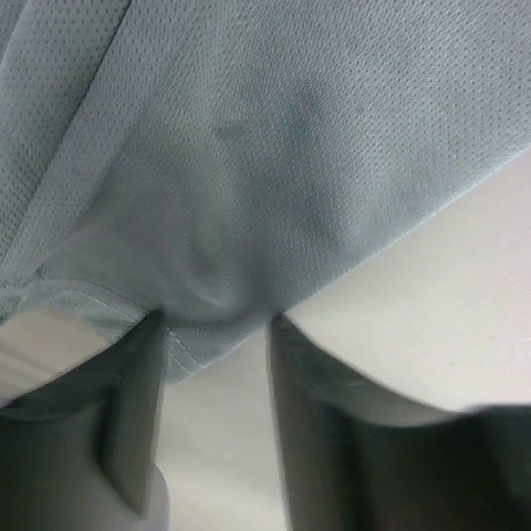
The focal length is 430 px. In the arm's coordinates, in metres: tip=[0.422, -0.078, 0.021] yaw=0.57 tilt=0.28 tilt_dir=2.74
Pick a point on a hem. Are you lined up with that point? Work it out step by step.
Hem: at (185, 343)
Going straight down, the gripper lands at: (215, 321)
Offset right in the picture ≈ -0.011 m
Offset up in the picture ≈ -0.013 m
Picture right, in the arm's axes = (cos(yaw), sin(yaw)) = (cos(0.57), sin(0.57)) = (0.842, 0.540)
Picture up, in the arm's axes = (-sin(yaw), cos(yaw)) = (-0.540, 0.842)
Move = offset right * picture right + offset up * picture up = -0.011 * (0.842, 0.540) + (-0.013) * (-0.540, 0.842) = (-0.002, -0.017) m
Target = tip + move = (0.422, -0.078) + (-0.002, -0.017) = (0.420, -0.095) m
Length of the move = sqrt((-0.002)^2 + (-0.017)^2) = 0.017 m
Lined up (within 0.02 m)? 0.017 < 0.02, so yes
